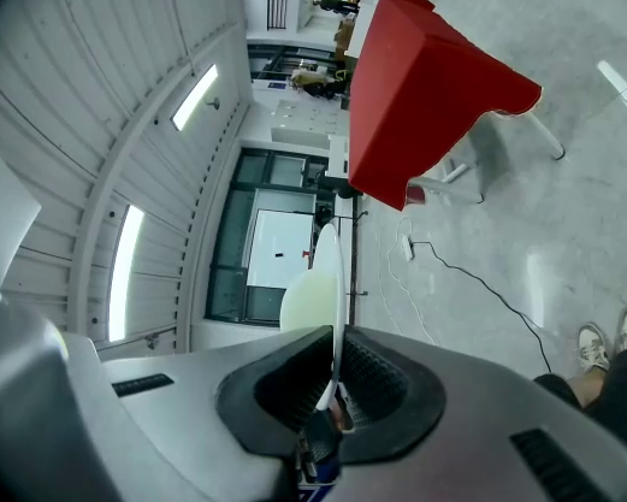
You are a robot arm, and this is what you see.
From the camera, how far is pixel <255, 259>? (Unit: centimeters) about 235.2 cm
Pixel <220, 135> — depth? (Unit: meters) about 2.606 m
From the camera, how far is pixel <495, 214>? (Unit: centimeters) about 59.2 cm
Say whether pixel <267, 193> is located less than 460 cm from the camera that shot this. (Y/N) Y
